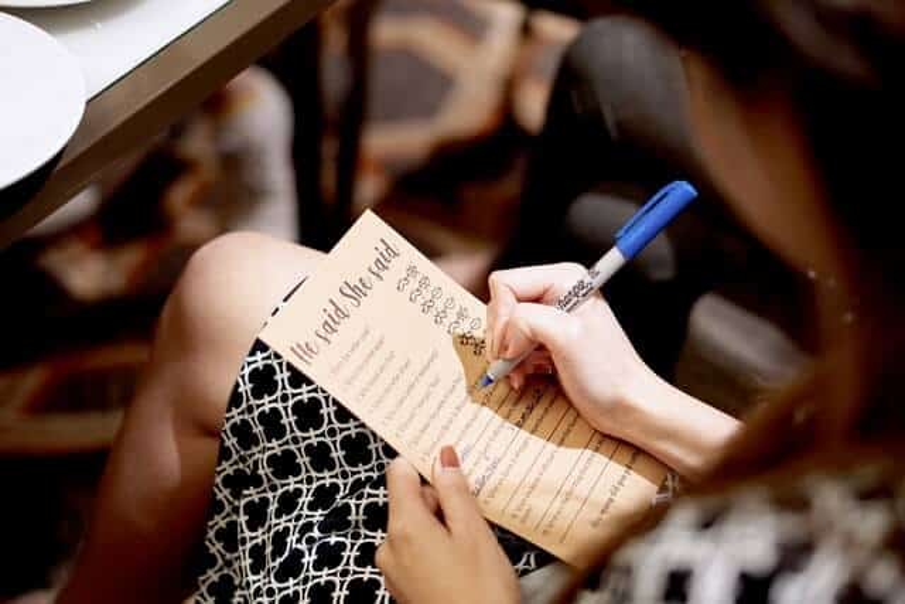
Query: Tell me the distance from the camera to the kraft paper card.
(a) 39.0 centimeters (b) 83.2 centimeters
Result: b
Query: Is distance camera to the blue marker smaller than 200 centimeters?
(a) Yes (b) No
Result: a
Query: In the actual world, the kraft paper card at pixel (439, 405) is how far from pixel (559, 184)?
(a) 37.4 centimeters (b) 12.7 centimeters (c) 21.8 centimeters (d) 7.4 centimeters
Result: c
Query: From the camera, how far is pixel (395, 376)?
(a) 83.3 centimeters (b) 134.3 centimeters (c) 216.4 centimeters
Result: a
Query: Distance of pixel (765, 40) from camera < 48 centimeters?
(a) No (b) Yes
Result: a
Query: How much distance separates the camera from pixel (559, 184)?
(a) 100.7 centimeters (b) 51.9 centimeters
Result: a
